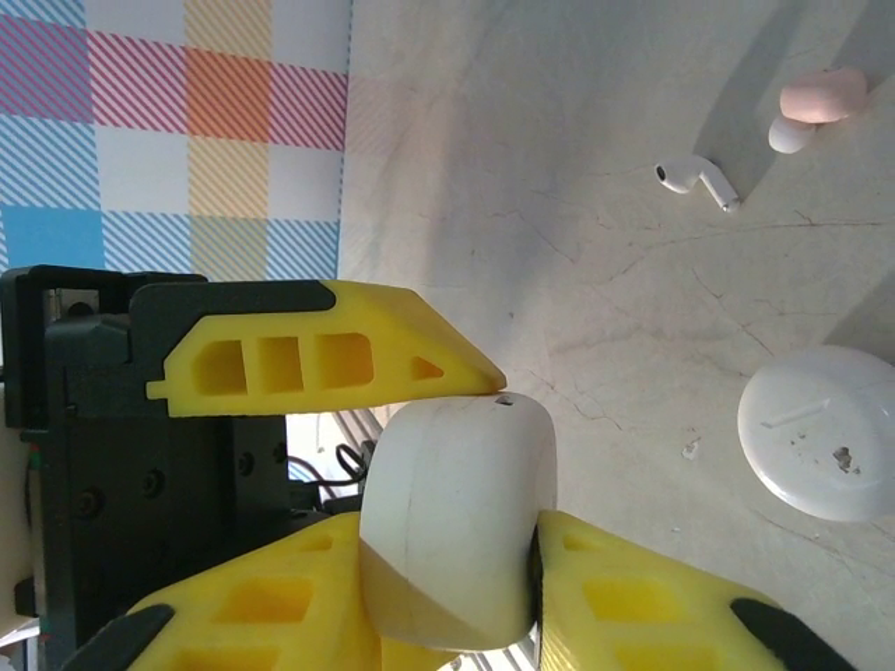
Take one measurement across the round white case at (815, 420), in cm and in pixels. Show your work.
Physical size ≈ 4.8 cm
Edges: (815, 347), (815, 516)
Size in pixels = 516 - 347 = 169 px
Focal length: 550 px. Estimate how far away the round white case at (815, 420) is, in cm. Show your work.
Depth = focal length * physical size / size in pixels = 550 * 4.8 / 169 = 15.6 cm
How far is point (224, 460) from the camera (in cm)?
14.9
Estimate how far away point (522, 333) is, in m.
0.32
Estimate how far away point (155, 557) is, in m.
0.13
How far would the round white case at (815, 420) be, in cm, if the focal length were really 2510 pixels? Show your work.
Depth = focal length * physical size / size in pixels = 2510 * 4.8 / 169 = 71.3 cm
